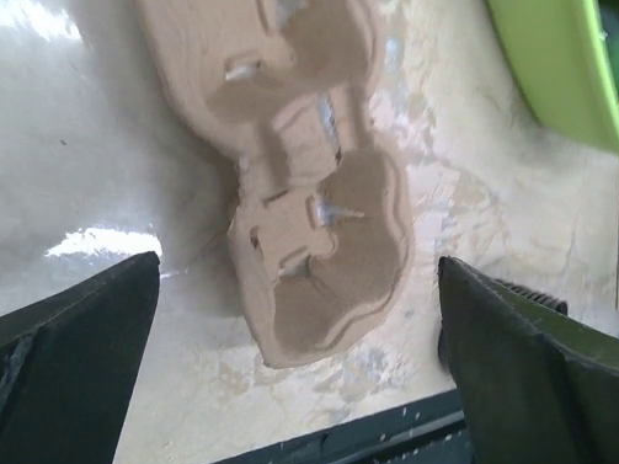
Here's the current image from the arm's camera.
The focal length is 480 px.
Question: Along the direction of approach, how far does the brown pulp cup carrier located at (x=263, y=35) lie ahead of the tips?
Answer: About 122 mm.

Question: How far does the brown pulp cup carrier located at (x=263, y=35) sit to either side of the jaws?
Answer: 18 mm left.

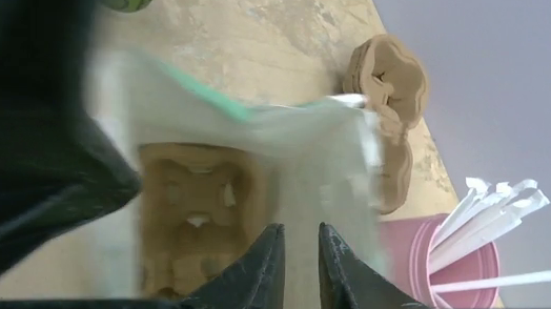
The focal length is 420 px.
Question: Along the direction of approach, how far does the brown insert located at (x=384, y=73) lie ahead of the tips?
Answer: About 364 mm.

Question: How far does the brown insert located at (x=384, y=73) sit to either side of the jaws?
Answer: 102 mm right.

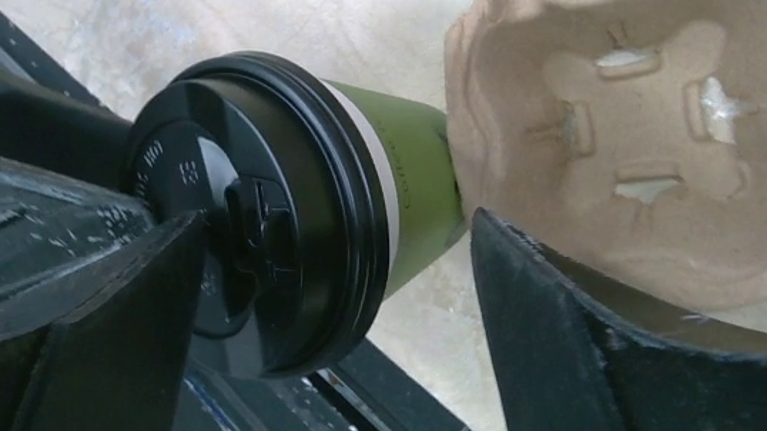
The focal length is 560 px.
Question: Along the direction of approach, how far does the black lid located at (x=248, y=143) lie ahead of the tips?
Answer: About 8 mm.

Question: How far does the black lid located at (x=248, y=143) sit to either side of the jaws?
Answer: 22 mm left.

